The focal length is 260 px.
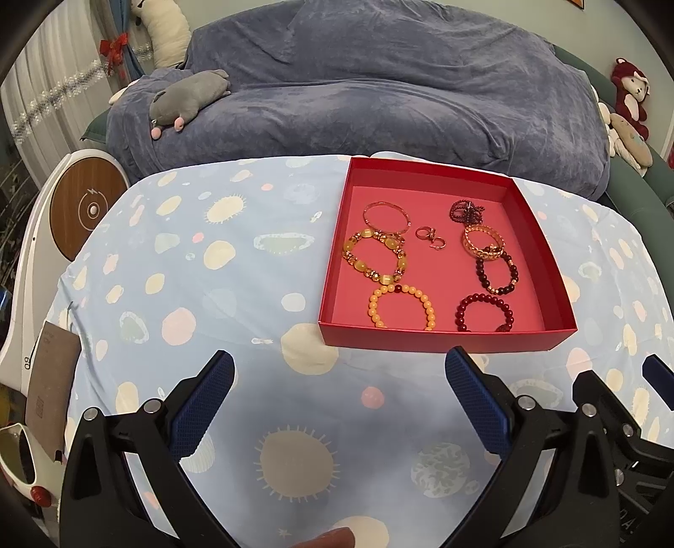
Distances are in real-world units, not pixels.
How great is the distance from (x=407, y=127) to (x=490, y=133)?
29.5 centimetres

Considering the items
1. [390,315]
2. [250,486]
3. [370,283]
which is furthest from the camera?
[370,283]

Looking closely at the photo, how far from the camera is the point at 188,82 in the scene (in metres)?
0.738

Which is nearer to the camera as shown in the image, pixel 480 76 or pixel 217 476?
pixel 217 476

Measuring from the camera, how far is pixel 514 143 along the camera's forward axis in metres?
0.649

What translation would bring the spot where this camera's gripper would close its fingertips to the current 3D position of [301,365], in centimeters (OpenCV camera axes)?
(-3.1, 4.6, 8.6)

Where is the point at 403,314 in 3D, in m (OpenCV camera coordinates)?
(0.063, 0.039, 0.239)

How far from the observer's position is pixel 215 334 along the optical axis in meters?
0.236

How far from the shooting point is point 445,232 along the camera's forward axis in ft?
0.987

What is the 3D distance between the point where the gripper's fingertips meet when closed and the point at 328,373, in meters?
0.096

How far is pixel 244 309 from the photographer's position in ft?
0.827

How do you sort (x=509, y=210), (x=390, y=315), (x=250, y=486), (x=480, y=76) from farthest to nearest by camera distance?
1. (x=480, y=76)
2. (x=509, y=210)
3. (x=390, y=315)
4. (x=250, y=486)

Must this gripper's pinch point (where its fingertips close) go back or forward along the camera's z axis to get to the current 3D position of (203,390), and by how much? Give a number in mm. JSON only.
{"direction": "back", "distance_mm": 52}

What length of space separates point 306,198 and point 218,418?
0.958 ft

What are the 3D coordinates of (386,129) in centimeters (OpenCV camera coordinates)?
(15.2, -45.1, 71.1)

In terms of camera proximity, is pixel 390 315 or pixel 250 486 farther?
pixel 390 315

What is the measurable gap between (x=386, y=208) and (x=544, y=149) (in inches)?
32.74

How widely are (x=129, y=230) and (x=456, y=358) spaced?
19.93 inches

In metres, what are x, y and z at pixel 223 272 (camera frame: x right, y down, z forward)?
(-0.133, -0.001, 0.281)

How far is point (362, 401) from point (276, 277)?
0.155 meters

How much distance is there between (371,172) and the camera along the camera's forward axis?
33.7 cm

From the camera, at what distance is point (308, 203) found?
34.4 centimetres

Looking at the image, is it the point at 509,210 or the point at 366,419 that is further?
the point at 509,210

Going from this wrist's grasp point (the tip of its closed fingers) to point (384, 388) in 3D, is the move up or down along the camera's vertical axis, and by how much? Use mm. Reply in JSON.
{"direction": "down", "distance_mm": 62}

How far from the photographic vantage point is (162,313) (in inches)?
9.88

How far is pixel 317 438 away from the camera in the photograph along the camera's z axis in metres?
0.178

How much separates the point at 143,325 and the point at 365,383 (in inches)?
10.24
